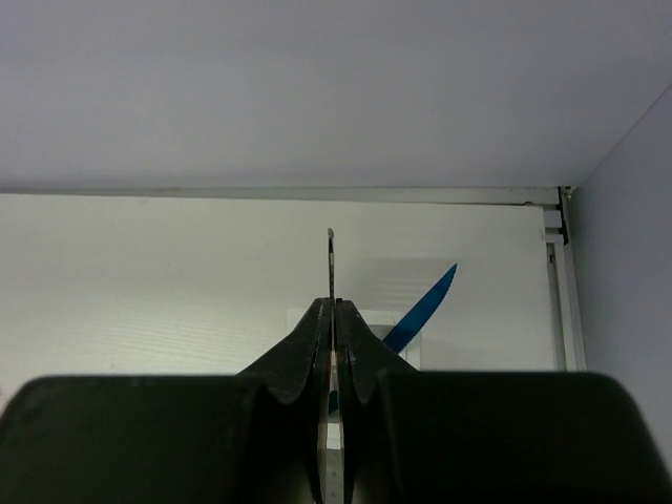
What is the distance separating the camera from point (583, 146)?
0.410 metres

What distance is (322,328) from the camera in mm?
110

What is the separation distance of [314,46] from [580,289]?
0.386 metres

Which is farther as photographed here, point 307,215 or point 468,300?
point 307,215

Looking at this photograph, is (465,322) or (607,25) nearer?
(607,25)

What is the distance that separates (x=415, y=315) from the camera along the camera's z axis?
0.291 metres

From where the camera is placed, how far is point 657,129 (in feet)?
1.122

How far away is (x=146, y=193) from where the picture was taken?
1.816 feet

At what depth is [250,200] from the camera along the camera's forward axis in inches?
20.50

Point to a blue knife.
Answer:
(425, 306)

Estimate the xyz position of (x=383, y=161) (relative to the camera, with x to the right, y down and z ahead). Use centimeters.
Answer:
(5.7, -9.9, 46.1)

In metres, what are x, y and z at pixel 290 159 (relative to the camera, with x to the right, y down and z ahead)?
(-0.047, -0.103, 0.468)

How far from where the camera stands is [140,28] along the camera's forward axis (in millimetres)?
306

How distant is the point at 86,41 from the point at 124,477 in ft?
1.267

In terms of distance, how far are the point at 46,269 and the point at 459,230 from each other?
51.8cm

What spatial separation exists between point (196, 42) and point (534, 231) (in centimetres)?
38.7

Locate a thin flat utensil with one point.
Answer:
(330, 263)

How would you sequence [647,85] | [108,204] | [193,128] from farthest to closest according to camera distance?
[108,204], [193,128], [647,85]

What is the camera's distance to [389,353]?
0.303 ft
